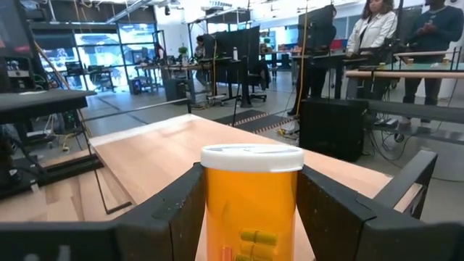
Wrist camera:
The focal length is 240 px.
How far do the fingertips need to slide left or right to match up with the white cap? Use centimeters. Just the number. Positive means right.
-0.4
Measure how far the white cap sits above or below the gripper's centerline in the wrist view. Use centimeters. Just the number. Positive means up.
+1.6
